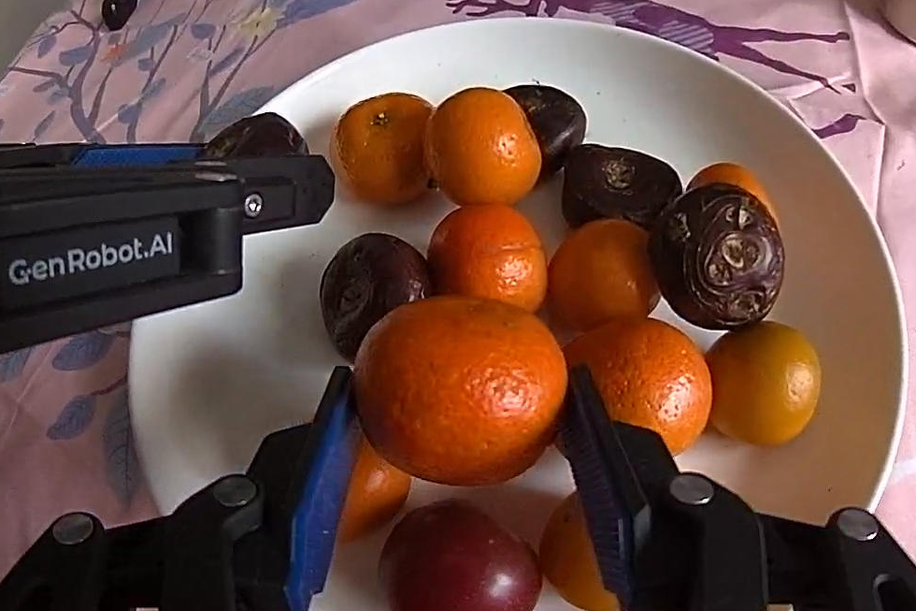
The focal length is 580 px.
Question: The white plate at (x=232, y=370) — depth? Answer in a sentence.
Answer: It's about 182mm away.

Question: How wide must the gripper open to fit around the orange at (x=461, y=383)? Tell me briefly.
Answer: Close to 41mm.

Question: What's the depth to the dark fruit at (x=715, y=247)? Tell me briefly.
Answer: Looks like 142mm.

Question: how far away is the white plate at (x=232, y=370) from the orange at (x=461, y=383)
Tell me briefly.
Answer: Roughly 114mm in a straight line.

